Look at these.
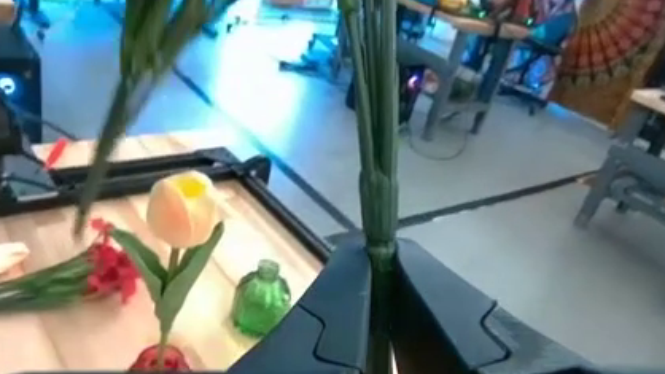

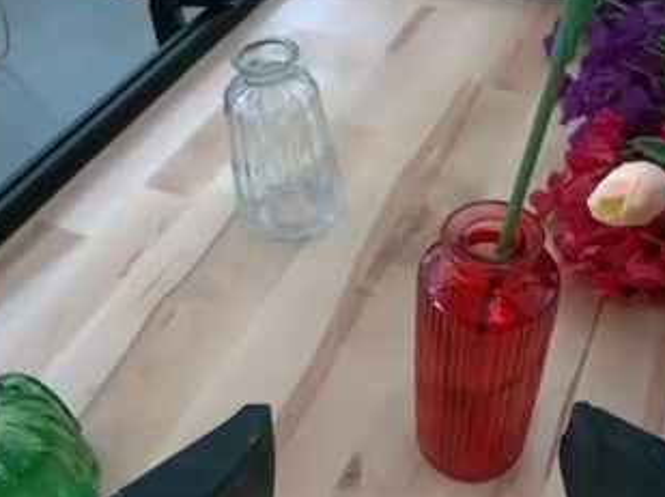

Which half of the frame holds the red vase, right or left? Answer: right
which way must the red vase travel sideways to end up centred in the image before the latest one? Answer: right
